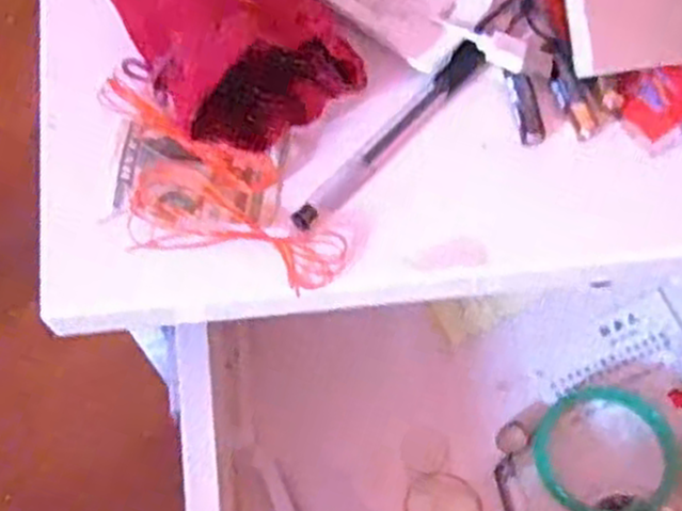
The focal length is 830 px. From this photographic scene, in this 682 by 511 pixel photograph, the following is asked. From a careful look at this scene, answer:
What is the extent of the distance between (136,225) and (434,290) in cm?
11.9

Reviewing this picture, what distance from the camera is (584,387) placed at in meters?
0.466

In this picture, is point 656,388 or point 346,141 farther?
point 656,388

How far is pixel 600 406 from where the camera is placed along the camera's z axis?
18.16 inches

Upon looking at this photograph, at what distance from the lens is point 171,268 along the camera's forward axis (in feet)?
1.041

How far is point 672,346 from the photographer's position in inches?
18.72

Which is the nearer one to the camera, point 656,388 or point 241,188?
point 241,188

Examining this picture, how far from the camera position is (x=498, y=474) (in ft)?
1.462

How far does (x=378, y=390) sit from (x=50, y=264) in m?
0.207

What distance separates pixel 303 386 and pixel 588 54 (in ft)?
0.737

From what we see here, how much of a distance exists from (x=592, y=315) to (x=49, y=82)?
0.315 m

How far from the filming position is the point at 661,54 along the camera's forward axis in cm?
34.2

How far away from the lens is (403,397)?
1.511ft

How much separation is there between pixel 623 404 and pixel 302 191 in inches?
9.51

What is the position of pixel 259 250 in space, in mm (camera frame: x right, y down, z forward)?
(-31, -2, 319)

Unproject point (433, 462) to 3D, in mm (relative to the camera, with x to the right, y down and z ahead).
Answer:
(51, 113, 447)

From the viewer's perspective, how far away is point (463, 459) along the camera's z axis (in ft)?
1.468

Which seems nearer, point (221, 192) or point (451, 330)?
point (221, 192)

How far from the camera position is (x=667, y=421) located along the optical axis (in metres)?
0.456

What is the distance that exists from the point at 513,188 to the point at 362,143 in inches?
2.47

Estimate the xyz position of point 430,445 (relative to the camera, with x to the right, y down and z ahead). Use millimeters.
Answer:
(49, 105, 451)
